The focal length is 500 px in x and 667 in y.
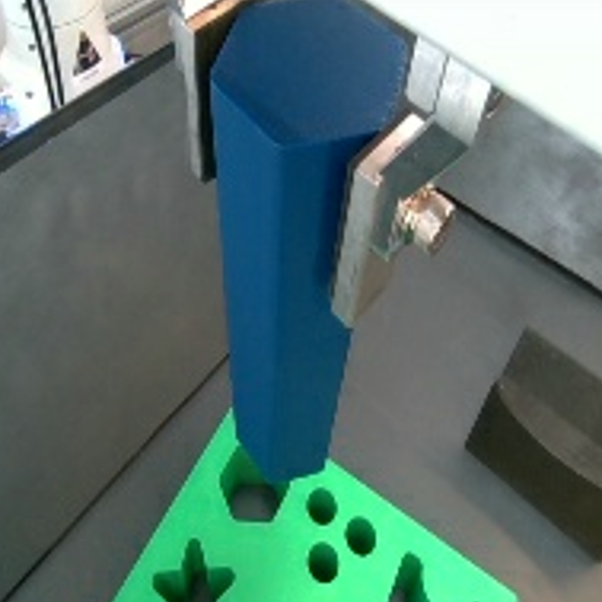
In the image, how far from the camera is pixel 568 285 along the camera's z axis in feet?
1.90

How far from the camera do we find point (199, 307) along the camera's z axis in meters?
0.47

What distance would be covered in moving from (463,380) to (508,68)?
45.2cm

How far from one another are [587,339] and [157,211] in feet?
1.46

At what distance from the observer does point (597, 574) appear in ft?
1.35

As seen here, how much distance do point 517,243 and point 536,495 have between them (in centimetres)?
25.4

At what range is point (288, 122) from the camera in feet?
0.39

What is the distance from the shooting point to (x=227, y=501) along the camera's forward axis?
1.338 feet

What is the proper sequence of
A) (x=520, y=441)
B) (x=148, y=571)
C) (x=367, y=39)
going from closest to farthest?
(x=367, y=39) < (x=148, y=571) < (x=520, y=441)

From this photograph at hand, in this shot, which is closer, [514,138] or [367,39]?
[367,39]

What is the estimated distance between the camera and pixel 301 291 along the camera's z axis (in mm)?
148

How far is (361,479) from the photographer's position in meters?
0.44

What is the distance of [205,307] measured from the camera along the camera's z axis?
1.547ft

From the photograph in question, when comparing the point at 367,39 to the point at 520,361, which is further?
the point at 520,361

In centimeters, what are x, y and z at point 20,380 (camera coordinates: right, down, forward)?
(-21.8, 4.6, 36.6)

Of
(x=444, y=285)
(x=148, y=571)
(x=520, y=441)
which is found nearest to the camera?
(x=148, y=571)

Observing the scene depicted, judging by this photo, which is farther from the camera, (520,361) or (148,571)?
(520,361)

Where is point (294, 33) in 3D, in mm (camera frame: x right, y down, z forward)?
(-2, -55, 137)

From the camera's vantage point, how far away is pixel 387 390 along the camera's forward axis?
487 mm

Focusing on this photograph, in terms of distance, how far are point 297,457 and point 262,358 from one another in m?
0.06

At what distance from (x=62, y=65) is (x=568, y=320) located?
23.09 inches

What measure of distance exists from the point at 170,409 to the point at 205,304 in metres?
0.08

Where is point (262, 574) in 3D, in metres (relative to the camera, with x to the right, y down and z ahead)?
(-0.026, 0.141, 0.338)
